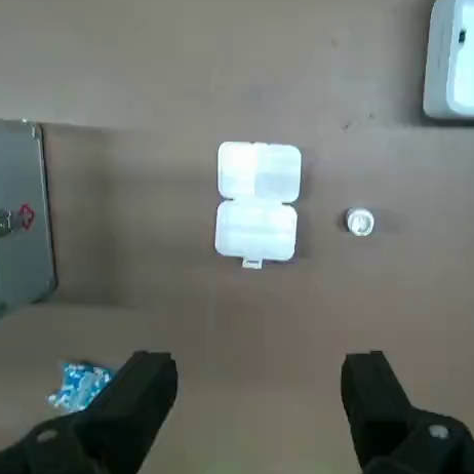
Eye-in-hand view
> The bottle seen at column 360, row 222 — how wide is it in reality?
3.8 centimetres
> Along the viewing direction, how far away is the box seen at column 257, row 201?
53.9 centimetres
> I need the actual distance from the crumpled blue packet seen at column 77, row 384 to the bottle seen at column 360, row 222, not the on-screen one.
49.8 centimetres
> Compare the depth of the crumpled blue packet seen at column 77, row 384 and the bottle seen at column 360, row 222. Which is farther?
the crumpled blue packet
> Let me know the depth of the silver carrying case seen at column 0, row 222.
47.1 centimetres
